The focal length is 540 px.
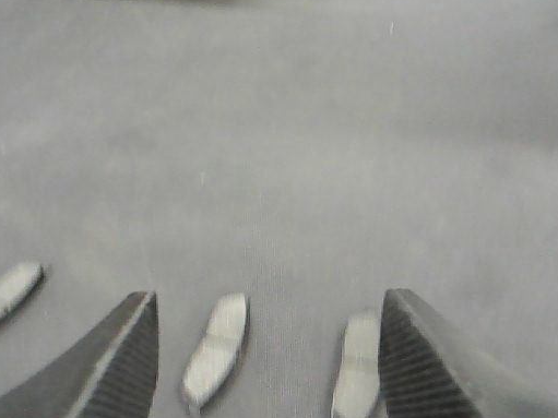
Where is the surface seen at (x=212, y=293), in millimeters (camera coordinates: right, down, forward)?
(-64, 80, 517)

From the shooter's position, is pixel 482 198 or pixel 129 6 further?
pixel 129 6

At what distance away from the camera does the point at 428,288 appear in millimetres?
503

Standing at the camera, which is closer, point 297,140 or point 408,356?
point 408,356

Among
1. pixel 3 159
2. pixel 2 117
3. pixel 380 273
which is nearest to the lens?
pixel 380 273

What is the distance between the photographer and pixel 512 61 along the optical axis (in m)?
0.755

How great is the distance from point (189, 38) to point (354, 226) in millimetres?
479

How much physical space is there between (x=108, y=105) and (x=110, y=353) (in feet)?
2.341

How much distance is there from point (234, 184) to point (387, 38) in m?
0.378

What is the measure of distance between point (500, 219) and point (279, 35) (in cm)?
47.2

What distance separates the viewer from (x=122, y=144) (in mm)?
684

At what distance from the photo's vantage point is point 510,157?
0.620m

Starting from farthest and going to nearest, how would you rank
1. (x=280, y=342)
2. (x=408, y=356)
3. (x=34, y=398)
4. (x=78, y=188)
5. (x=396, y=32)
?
(x=396, y=32)
(x=78, y=188)
(x=280, y=342)
(x=408, y=356)
(x=34, y=398)

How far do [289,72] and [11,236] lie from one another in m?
0.426

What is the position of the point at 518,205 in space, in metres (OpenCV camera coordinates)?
(0.247, -0.004, 0.568)

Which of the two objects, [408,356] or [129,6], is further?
[129,6]

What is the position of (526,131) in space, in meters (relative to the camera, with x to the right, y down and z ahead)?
(0.294, -0.092, 0.650)

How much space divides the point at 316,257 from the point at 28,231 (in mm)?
315

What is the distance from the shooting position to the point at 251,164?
642 millimetres

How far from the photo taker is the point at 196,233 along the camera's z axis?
57.2 centimetres

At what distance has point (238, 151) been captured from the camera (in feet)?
2.165

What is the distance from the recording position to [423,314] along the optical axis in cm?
10.5

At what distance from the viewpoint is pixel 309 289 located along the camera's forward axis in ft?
1.679
